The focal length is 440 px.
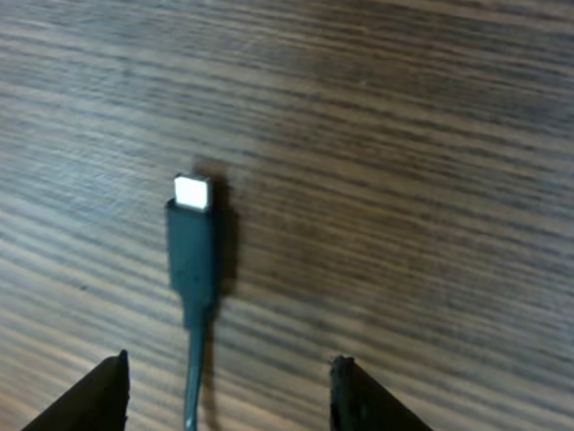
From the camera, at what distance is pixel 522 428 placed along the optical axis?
103mm

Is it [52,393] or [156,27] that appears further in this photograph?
[52,393]

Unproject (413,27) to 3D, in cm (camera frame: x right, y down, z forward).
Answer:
(2.0, -2.9, 7.2)

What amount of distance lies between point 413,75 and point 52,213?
3.54 inches

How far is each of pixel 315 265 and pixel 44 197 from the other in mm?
70

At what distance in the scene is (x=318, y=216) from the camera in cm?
9.0

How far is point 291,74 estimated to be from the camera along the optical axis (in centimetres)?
7.9

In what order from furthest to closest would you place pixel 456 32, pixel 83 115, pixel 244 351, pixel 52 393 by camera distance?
pixel 52 393, pixel 244 351, pixel 83 115, pixel 456 32

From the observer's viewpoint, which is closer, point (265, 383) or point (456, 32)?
point (456, 32)

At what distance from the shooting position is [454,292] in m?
0.092

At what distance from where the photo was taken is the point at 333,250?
0.093 metres

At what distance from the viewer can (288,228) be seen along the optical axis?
93 millimetres

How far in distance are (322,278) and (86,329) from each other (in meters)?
0.075

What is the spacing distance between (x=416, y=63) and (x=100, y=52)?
0.060 meters

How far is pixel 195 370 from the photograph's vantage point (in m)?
0.118

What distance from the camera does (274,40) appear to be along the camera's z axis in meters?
0.077

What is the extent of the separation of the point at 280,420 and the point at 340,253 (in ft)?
0.190

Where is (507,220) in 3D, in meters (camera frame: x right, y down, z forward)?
(0.038, 0.001, 0.083)

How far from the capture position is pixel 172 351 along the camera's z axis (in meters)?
0.120

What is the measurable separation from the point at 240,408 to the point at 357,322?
48 millimetres

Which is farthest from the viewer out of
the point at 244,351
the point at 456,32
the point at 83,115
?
the point at 244,351

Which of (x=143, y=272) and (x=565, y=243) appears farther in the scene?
(x=143, y=272)

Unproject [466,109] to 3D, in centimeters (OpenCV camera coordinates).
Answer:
(2.9, -1.7, 7.6)
